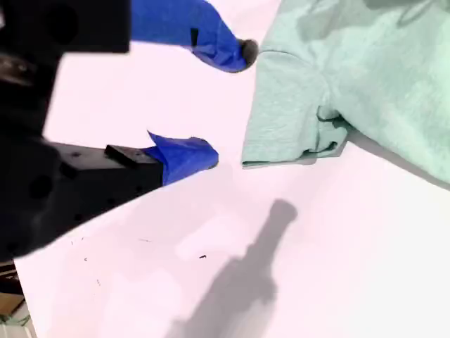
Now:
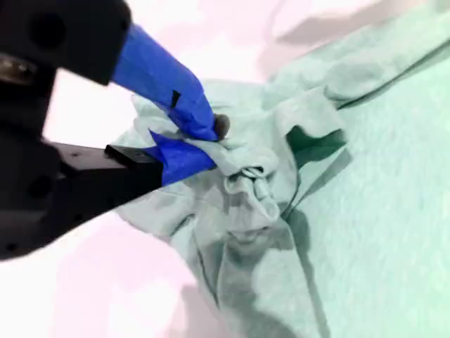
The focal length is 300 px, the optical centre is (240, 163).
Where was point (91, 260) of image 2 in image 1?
[180, 132]
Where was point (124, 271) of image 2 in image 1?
[212, 138]
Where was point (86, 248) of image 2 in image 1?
[177, 124]
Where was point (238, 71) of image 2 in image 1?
out of view
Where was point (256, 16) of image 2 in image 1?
out of view
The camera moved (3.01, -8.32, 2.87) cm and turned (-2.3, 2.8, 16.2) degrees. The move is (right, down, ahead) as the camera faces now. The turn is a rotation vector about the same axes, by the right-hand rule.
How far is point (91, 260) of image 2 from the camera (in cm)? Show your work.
Same point in image 1: (180, 132)
Lens distortion: too large to triangulate
Estimated depth ~ 18.7 cm
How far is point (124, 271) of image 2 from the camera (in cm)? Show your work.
Same point in image 1: (212, 138)
Lens distortion: too large to triangulate
Estimated depth ~ 16.7 cm
